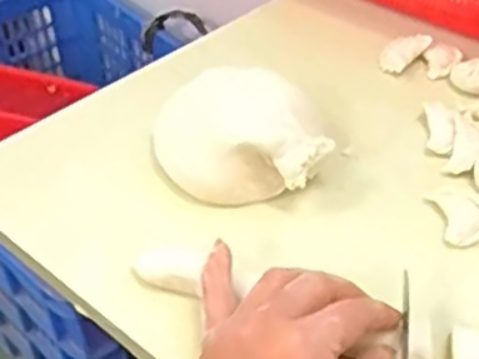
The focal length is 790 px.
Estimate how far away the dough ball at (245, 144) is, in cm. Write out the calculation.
Edges: (153, 144), (336, 144)
True span ≈ 10.6 cm
Apparent span = 336 - 153 = 183 px
Distance from the camera = focal length × true span / apparent span = 790 × 10.6 / 183 = 45.8 cm
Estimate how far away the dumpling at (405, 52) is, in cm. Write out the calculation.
Edges: (384, 72), (424, 34)
True span ≈ 3.9 cm
Apparent span = √((424 - 384)² + (72 - 34)²) = 55 px
Distance from the camera = focal length × true span / apparent span = 790 × 3.9 / 55 = 56.0 cm
